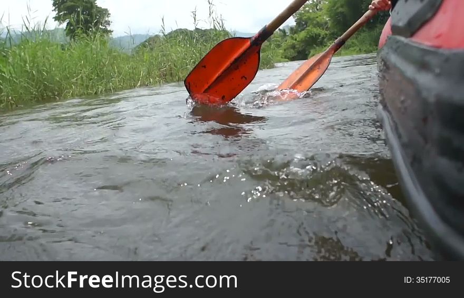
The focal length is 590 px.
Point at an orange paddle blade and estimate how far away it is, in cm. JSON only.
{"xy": [224, 71], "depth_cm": 283.2}
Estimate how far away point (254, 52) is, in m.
2.849
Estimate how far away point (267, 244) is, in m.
1.629
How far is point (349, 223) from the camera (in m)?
1.657
